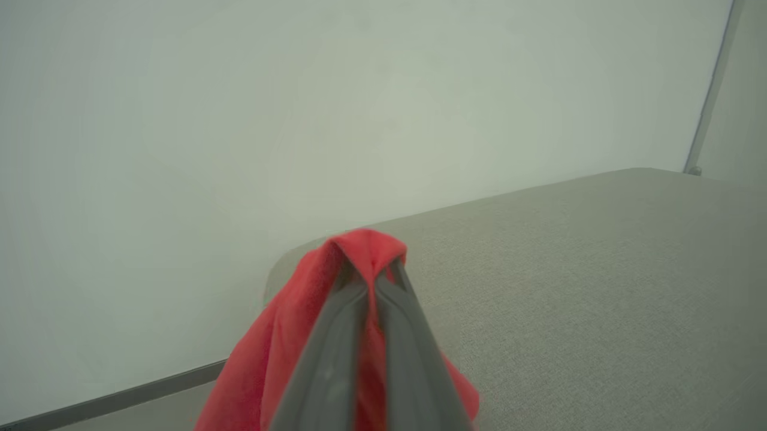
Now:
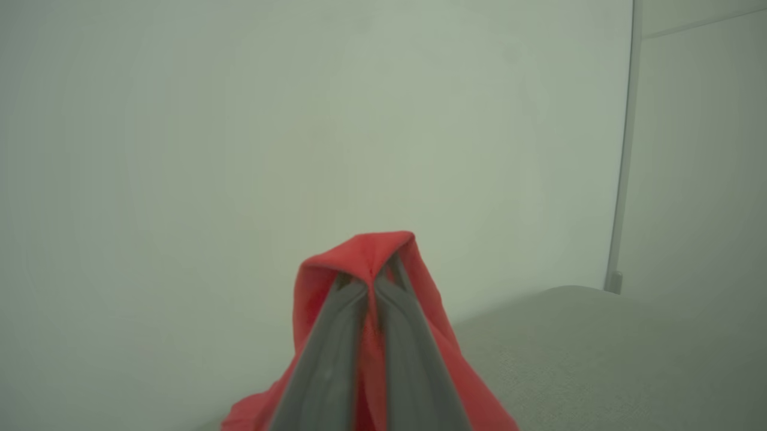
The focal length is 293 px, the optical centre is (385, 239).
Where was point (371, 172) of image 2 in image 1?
[436, 46]
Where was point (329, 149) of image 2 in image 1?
[400, 25]
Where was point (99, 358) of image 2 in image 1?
[240, 199]
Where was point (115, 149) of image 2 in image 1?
[239, 30]
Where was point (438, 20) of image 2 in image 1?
out of view
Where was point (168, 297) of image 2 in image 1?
[282, 155]
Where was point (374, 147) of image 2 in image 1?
[439, 21]
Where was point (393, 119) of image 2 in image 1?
out of view
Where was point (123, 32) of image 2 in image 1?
out of view
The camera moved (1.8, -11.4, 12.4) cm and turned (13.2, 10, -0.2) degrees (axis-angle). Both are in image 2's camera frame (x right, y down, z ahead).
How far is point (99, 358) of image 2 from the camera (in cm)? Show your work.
Same point in image 1: (240, 199)
Lens distortion: too large to triangulate
Estimated depth ~ 37.1 cm
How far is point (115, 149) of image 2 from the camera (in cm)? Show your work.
Same point in image 1: (239, 30)
Lens distortion: too large to triangulate
Estimated depth ~ 33.6 cm
